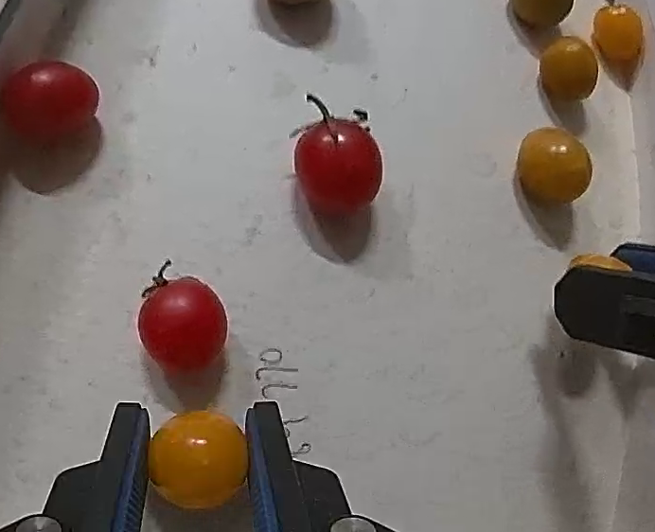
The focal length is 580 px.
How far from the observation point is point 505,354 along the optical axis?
0.160 m

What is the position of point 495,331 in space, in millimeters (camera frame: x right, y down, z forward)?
(48, 18, 161)

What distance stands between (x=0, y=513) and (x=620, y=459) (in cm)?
18.1

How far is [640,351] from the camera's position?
0.124 m

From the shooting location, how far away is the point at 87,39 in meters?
0.153

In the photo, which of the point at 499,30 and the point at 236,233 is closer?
the point at 236,233

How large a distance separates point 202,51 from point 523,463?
15.0 cm

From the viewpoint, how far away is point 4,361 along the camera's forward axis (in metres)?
0.124

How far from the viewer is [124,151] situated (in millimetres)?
146

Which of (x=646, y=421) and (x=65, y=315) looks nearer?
(x=65, y=315)

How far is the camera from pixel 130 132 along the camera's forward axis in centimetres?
14.8

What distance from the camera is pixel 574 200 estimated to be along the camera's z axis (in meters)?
0.168

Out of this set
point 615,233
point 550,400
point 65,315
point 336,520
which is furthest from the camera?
point 615,233

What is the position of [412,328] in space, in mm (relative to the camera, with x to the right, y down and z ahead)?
(23, 16, 153)

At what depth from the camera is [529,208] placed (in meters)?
0.175
